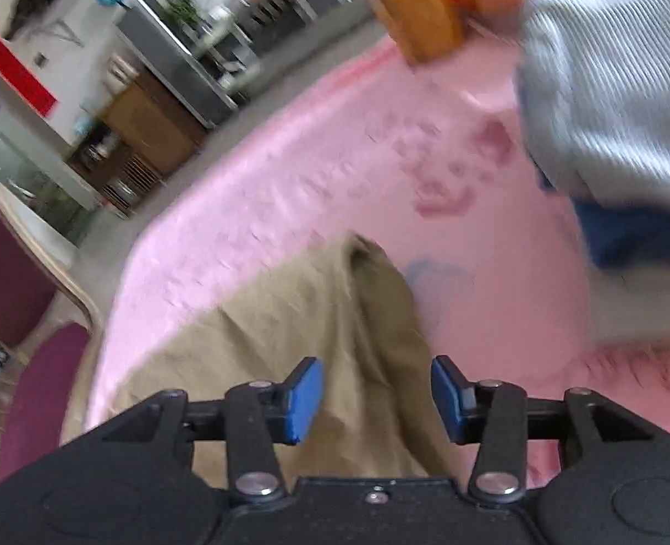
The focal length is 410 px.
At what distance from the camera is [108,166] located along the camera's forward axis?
2.311 m

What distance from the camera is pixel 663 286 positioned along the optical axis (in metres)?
0.135

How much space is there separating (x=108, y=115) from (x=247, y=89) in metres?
0.890

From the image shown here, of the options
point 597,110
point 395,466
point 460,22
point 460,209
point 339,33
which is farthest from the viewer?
point 339,33

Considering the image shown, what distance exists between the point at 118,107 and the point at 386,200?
2.367 metres

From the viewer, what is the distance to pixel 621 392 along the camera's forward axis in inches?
6.05

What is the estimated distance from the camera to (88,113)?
7.615 feet

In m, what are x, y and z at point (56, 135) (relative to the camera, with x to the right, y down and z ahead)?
(-2.214, -1.045, 2.510)

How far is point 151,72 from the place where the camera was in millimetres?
2087

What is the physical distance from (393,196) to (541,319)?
0.170m

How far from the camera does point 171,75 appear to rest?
2083mm

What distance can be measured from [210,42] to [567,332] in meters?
2.386

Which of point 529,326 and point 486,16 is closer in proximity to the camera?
point 529,326

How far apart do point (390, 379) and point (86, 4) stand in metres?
2.847

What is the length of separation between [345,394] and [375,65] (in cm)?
45.6

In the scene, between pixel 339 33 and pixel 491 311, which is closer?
pixel 491 311

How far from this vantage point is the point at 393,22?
40.1 cm

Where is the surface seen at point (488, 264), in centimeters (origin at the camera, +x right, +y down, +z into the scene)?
(9.7, -0.5, 24.4)

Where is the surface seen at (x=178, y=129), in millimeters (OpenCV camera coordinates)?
(-956, -848, 2210)

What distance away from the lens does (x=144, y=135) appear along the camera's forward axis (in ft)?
7.201

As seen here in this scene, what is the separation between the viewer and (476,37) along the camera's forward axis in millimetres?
395

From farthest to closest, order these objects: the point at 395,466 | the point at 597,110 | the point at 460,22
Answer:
the point at 460,22 > the point at 395,466 > the point at 597,110
